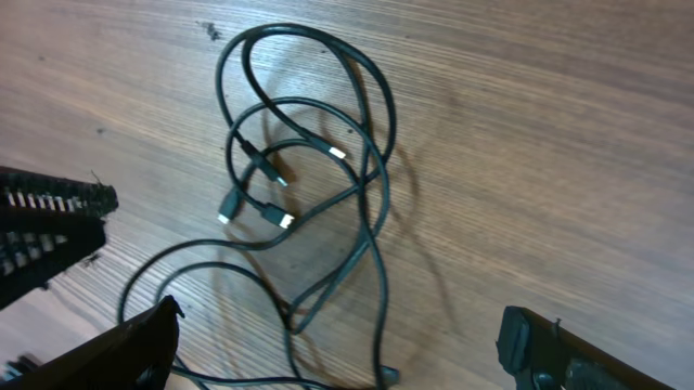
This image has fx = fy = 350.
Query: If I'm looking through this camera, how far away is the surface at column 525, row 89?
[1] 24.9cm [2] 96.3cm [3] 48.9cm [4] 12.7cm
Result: 1
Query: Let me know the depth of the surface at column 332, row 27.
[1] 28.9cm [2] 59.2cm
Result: 1
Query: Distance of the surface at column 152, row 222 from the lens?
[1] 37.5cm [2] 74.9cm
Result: 1
